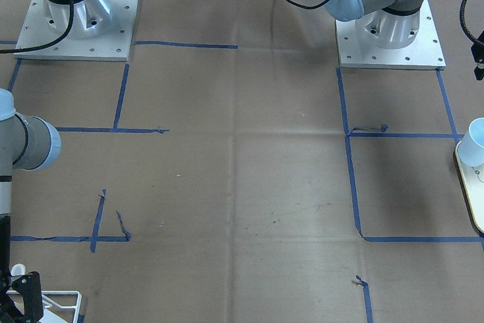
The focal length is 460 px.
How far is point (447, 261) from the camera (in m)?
0.856
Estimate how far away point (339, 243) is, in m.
0.861
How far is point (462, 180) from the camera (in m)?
0.937
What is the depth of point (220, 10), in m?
1.152
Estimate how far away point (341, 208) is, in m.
0.898
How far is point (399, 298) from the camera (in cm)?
81.6
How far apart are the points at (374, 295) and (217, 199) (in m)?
0.341
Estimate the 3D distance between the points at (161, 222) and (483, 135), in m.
0.672
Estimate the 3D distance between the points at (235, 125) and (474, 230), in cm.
52.2
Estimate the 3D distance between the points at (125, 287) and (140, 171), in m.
0.231
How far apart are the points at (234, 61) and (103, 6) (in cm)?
32.6
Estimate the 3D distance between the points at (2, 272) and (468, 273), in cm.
74.3
